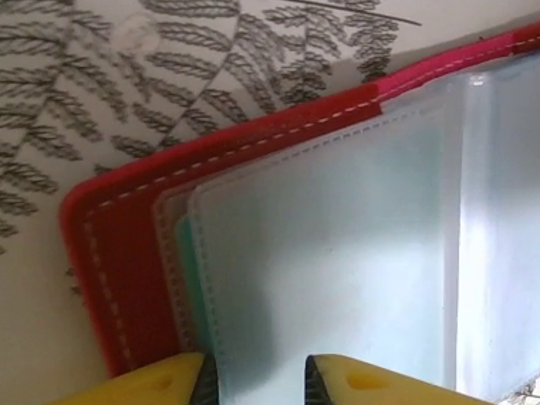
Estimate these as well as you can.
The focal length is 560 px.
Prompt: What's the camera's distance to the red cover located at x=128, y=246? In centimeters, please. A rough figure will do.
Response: 8 centimeters.

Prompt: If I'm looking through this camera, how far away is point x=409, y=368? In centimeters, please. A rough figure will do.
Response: 13 centimeters.

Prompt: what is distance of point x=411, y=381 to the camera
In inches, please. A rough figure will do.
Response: 3 inches.

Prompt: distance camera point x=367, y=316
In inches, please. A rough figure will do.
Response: 5 inches.

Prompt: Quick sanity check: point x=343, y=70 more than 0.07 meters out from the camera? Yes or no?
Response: Yes.

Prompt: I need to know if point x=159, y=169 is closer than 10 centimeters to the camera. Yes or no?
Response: Yes.

